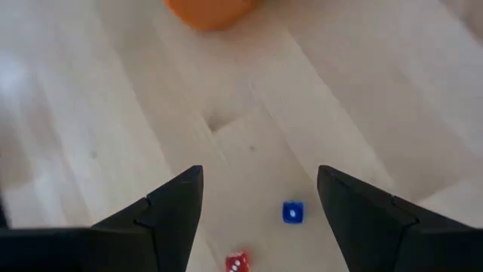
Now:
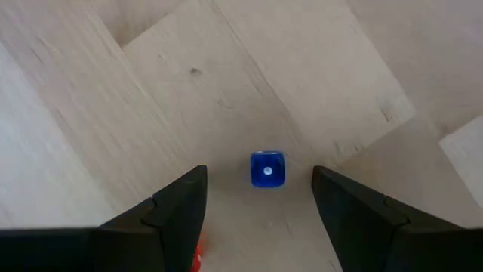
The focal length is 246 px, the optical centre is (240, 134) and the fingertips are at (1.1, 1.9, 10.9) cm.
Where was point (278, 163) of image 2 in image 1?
[299, 208]
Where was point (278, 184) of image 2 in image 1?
[299, 221]
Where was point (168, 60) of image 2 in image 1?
[237, 141]
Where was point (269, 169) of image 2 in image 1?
[292, 211]
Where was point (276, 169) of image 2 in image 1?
[298, 212]
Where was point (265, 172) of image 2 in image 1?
[290, 213]
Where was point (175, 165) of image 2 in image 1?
[232, 207]
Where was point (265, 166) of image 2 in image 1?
[290, 209]
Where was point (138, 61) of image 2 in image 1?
[221, 141]
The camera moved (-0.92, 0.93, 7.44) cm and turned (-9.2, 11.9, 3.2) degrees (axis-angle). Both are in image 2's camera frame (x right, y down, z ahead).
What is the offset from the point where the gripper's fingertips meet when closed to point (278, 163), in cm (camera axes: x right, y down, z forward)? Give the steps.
In image 1: (299, 208)
Lens distortion: small
With the camera's turn undone = (299, 208) rotated by (9.2, -11.9, -3.2) degrees = (248, 163)
Parallax in x = 248 - 278 = -30 px
Pixels from centre = 248 - 240 = 8 px
Depth = (focal length * move right - pixels from centre * move ahead) / parallax = (246 * (-0.92) - 8 * 7.44) / (-30) = (-226.32 - 59.52) / (-30) = -285.84 / (-30) = 9.5 cm
Right of the camera = (x - centre x) * depth / focal length = (278 - 240) * 9.5 / 246 = 1.5 cm
Down from the camera = (y - centre y) * depth / focal length = (163 - 134) * 9.5 / 246 = 1.1 cm
From the fingertips = (right, down, depth) - fingertips = (1.5, 1.1, 9.5) - (1.1, 1.9, 10.9) = (0.4, -0.8, -1.4) cm
Is that point where the fingertips would close? maybe
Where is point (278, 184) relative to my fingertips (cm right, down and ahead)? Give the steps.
In image 1: (299, 221)
Lens distortion: small
With the camera's turn undone = (299, 221) rotated by (9.2, -11.9, -3.2) degrees = (249, 175)
Parallax in x = 249 - 278 = -29 px
Pixels from centre = 249 - 240 = 9 px
Depth = (focal length * move right - pixels from centre * move ahead) / parallax = (246 * (-0.92) - 9 * 7.44) / (-29) = (-226.32 - 66.96) / (-29) = -293.28 / (-29) = 10.1 cm
Right of the camera = (x - centre x) * depth / focal length = (278 - 240) * 10.1 / 246 = 1.6 cm
Down from the camera = (y - centre y) * depth / focal length = (184 - 134) * 10.1 / 246 = 2.1 cm
From the fingertips = (right, down, depth) - fingertips = (1.6, 2.1, 10.1) - (1.1, 1.9, 10.9) = (0.5, 0.2, -0.8) cm
Is that point where the fingertips would close? yes
